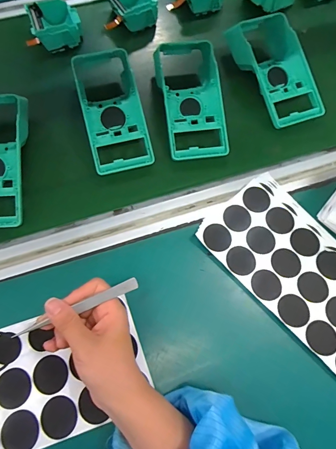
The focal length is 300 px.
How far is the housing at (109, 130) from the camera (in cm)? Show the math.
Edge pixels: (99, 51), (127, 170)
Physical span ≈ 16.9 cm
Span in the image = √((127 - 99)² + (170 - 51)²) = 122 px
Distance from the camera = focal length × physical span / span in the image = 300 × 16.9 / 122 = 41.6 cm
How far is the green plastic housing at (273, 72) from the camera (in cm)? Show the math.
Edge pixels: (253, 18), (295, 124)
Physical span ≈ 17.2 cm
Span in the image = √((295 - 253)² + (124 - 18)²) = 114 px
Distance from the camera = focal length × physical span / span in the image = 300 × 17.2 / 114 = 45.3 cm
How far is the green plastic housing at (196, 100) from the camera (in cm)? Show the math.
Edge pixels: (183, 41), (199, 159)
Physical span ≈ 16.9 cm
Span in the image = √((199 - 183)² + (159 - 41)²) = 119 px
Distance from the camera = focal length × physical span / span in the image = 300 × 16.9 / 119 = 42.6 cm
